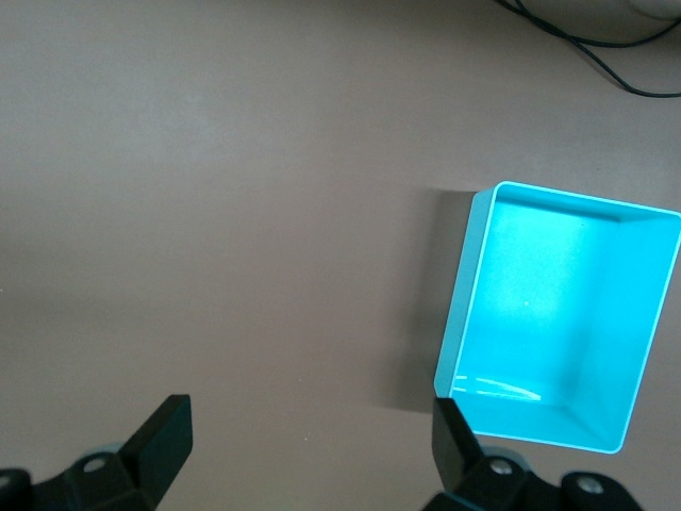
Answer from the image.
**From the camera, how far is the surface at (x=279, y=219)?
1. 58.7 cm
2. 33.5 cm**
1

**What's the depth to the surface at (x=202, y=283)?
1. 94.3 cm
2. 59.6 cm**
2

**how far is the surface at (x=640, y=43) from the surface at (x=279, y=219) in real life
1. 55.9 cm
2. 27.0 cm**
1

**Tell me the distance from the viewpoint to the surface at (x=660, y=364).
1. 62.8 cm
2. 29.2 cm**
1

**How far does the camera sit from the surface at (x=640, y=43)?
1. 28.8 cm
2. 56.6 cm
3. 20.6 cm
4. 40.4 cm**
2

